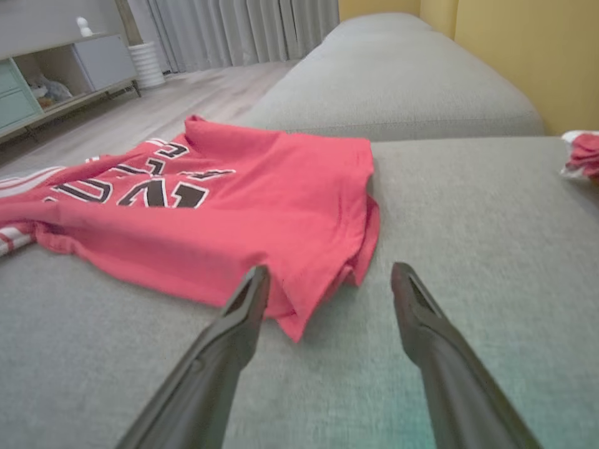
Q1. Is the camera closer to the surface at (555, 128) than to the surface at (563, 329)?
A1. No.

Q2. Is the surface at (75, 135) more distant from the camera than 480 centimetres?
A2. No.

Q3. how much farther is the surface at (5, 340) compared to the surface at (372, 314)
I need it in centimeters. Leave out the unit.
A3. 3.3

